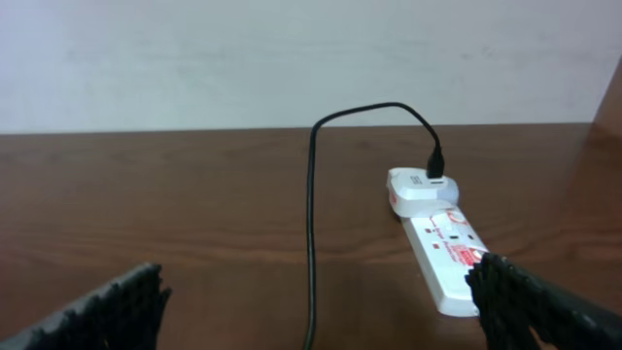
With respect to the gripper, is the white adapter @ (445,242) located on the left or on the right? right
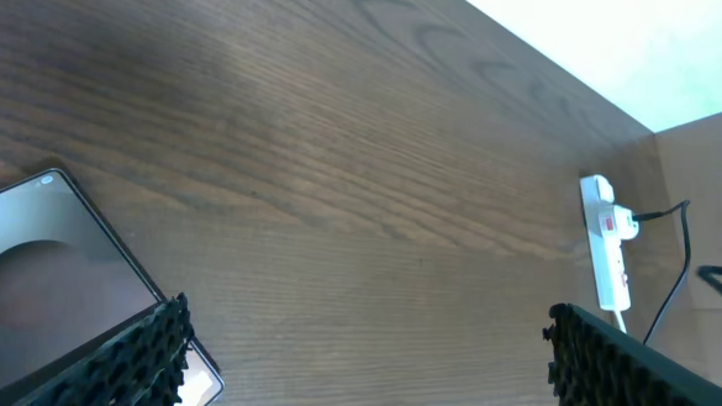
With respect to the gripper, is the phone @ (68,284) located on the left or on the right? left
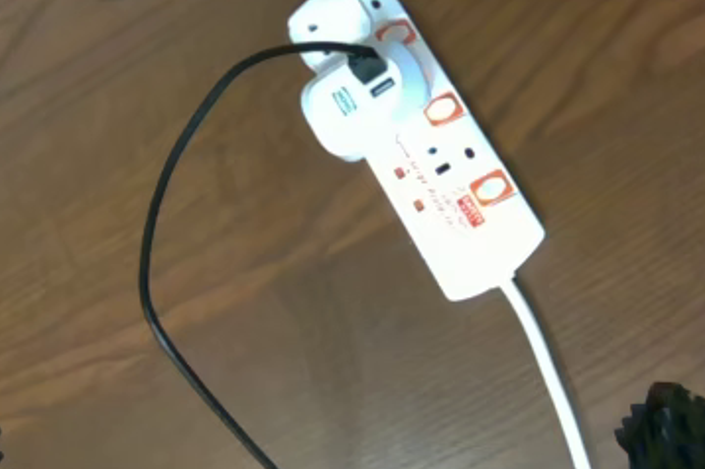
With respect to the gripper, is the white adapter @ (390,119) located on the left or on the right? right
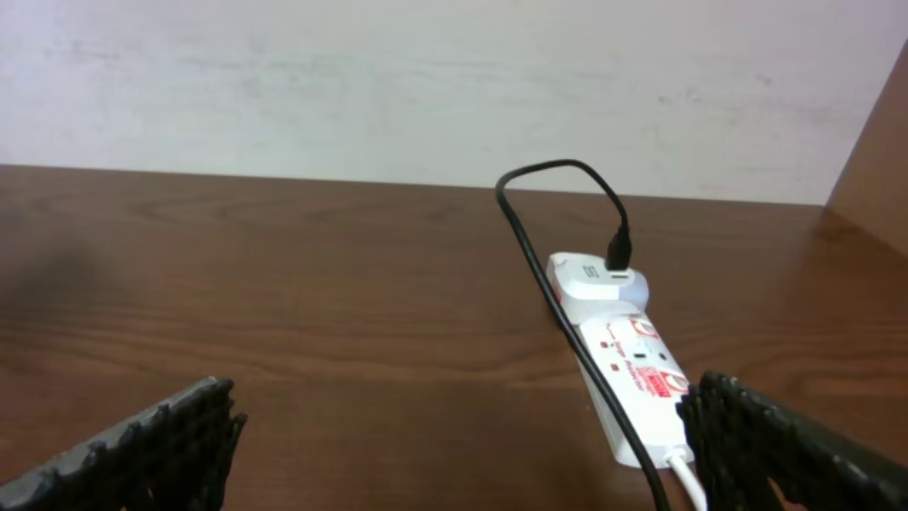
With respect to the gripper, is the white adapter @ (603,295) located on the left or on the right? right
